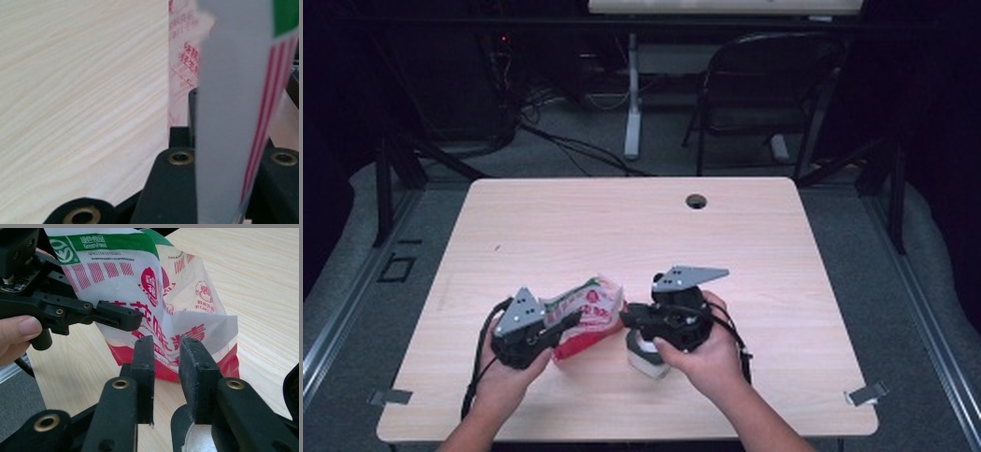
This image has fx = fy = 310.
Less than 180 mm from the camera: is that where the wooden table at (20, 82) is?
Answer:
Nope
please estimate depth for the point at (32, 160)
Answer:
250 mm
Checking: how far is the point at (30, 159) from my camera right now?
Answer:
252 mm
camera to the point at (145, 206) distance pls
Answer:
62 mm
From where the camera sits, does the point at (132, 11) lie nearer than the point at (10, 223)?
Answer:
Nope
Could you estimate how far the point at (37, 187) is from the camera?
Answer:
233 mm
